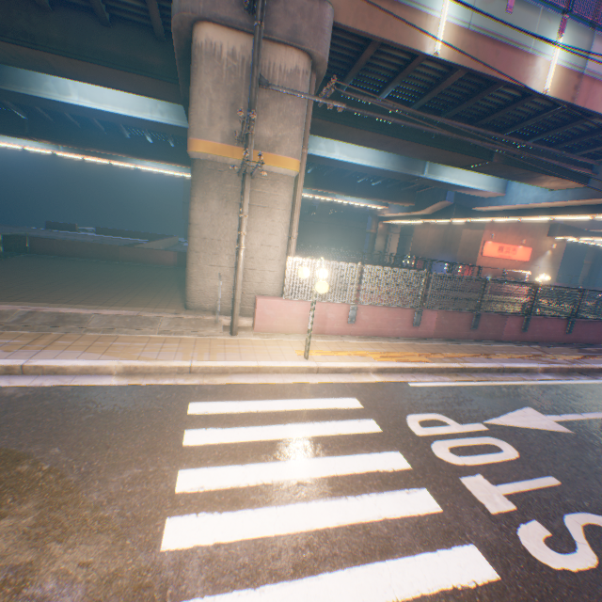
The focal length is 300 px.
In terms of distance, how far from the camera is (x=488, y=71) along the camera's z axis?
1085 cm

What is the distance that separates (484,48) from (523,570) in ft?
47.6

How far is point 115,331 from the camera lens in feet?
24.1

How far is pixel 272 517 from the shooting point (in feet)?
10.8

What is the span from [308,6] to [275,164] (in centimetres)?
414

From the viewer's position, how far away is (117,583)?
8.32ft

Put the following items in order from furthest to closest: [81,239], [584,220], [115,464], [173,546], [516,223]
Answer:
[516,223], [584,220], [81,239], [115,464], [173,546]

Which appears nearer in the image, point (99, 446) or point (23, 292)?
point (99, 446)

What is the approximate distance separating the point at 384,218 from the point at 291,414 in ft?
133

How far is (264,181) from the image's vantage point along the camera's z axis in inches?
358

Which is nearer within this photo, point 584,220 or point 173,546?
point 173,546

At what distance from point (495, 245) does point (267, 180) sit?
106ft

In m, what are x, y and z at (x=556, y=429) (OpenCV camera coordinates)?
(4.99, 2.51, 5.89)

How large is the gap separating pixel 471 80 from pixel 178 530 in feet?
52.5

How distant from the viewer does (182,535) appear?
299cm

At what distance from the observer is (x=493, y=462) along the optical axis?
15.4 feet

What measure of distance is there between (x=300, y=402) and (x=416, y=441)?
2083mm

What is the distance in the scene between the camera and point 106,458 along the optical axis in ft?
12.5

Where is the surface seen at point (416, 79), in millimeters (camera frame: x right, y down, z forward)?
(4651, -8940, 12148)

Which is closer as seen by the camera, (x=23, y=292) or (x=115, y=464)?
(x=115, y=464)

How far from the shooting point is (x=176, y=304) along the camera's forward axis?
988 cm

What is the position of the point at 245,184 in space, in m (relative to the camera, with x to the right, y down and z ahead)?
(-1.34, -2.82, 7.31)

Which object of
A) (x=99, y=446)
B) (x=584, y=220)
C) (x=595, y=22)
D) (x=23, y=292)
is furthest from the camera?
(x=584, y=220)
